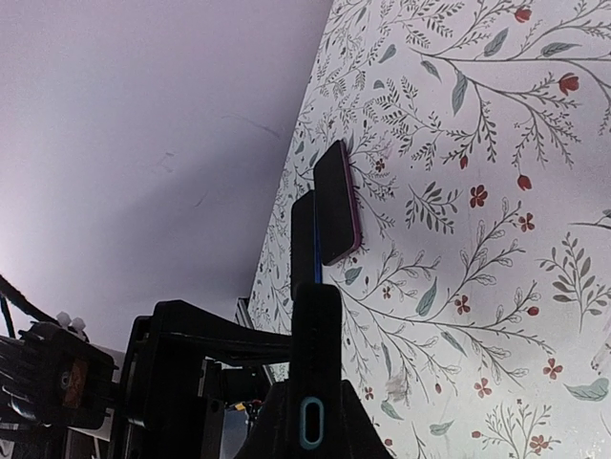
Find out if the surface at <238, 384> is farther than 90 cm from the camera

No.

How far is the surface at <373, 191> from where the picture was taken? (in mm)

330 mm.

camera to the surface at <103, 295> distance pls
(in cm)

59.5 cm.

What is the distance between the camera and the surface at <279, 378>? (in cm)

47.6 cm.

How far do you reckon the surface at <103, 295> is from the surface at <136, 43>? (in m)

0.505 m.

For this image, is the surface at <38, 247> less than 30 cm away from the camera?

No.

